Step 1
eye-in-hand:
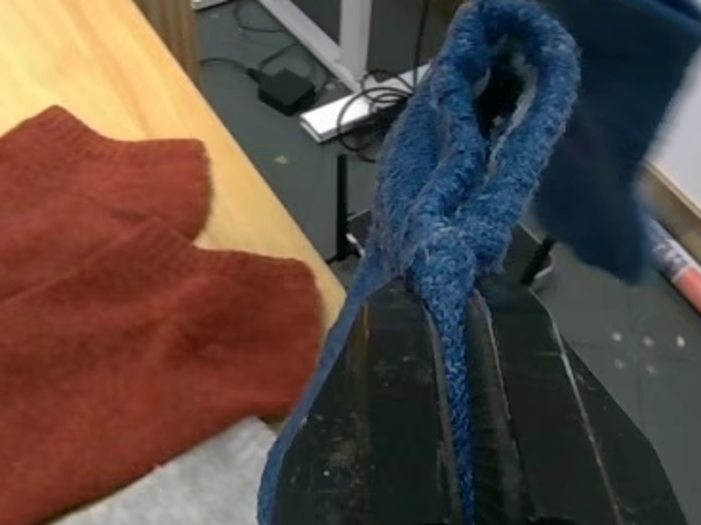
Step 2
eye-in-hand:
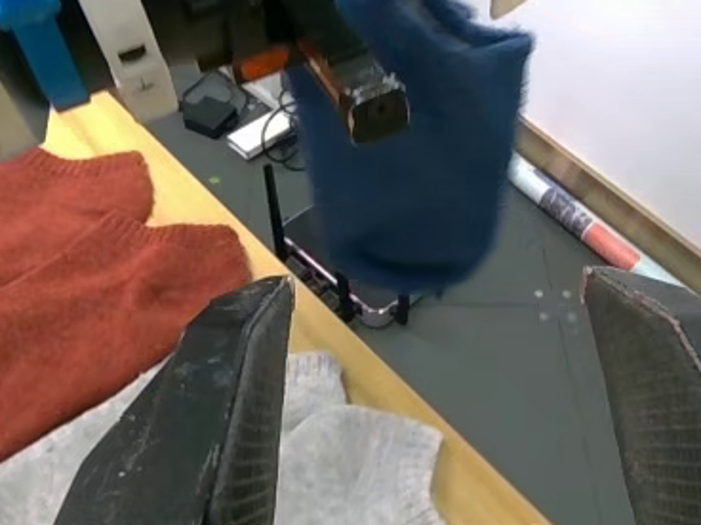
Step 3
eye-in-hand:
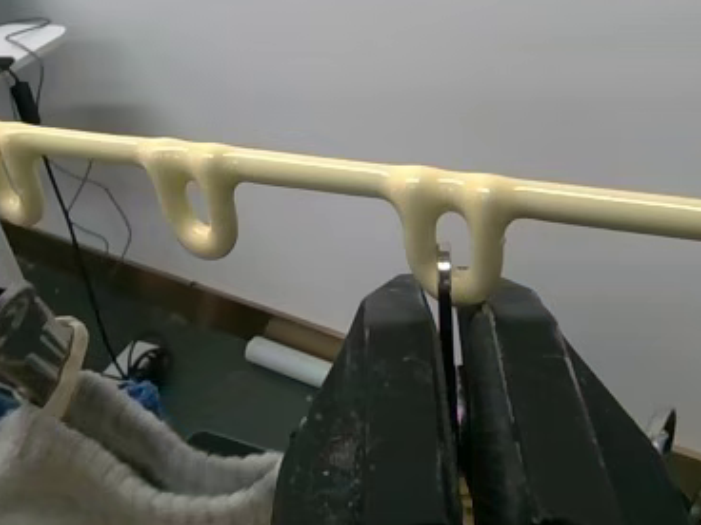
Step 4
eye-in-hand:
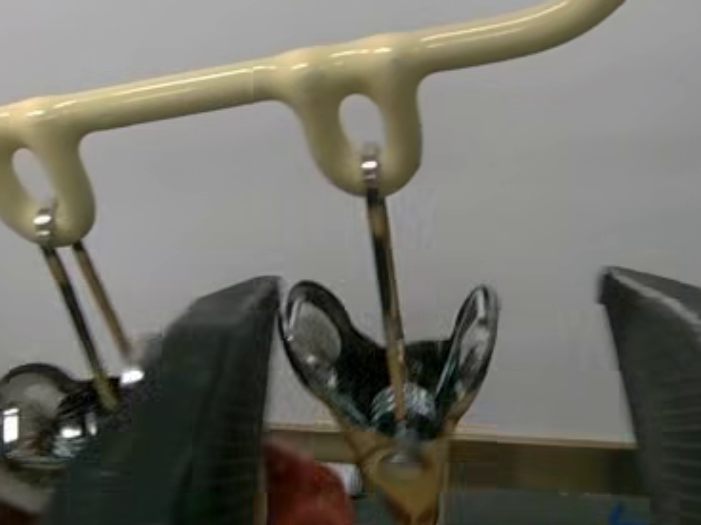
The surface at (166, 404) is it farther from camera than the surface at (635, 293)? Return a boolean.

False

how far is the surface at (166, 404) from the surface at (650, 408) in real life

6 cm

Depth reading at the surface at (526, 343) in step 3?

8 cm

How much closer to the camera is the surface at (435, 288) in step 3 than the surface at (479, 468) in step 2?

21 cm

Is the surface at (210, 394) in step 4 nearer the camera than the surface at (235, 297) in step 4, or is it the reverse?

The surface at (210, 394) in step 4

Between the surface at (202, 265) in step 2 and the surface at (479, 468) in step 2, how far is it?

16 cm

